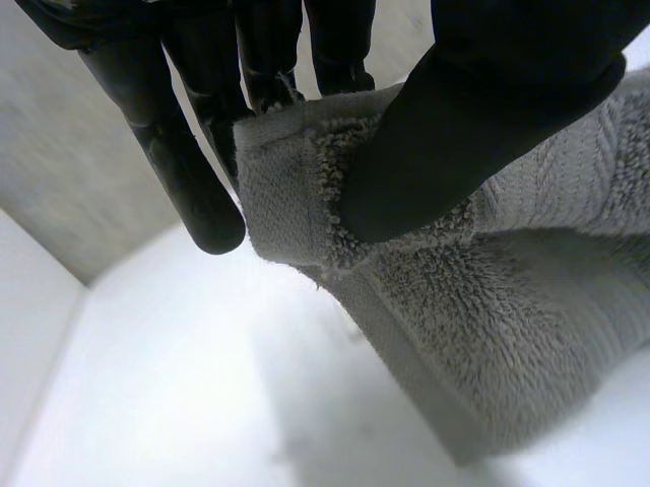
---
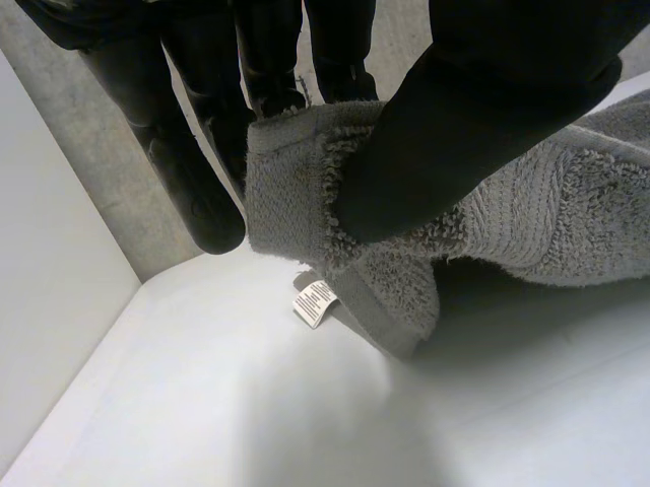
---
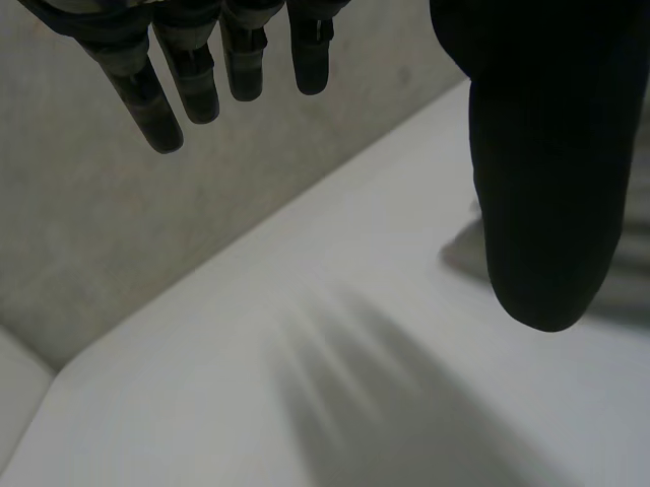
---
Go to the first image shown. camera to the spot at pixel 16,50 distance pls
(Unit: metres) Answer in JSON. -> {"result_m": 0.567}
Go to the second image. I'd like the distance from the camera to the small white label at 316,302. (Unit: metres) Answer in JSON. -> {"result_m": 0.353}
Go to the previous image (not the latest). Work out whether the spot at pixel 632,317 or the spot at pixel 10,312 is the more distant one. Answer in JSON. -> {"result": "spot at pixel 10,312"}
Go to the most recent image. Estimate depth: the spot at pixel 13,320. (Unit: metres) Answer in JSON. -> {"result_m": 0.608}
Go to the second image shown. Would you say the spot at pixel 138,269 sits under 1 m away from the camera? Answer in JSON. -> {"result": true}
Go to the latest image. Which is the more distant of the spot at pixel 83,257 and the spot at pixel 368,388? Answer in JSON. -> {"result": "spot at pixel 83,257"}
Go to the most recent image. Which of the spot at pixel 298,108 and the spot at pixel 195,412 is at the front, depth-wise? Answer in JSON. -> {"result": "spot at pixel 195,412"}
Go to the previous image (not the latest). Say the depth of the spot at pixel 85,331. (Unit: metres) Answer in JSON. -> {"result_m": 0.489}
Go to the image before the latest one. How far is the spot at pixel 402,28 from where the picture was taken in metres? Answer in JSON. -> {"result_m": 0.641}
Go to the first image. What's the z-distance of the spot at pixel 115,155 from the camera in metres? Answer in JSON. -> {"result_m": 0.659}
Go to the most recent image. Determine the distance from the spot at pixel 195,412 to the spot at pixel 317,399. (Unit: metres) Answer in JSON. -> {"result_m": 0.121}
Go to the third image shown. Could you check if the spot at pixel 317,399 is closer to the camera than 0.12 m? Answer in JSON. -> {"result": false}
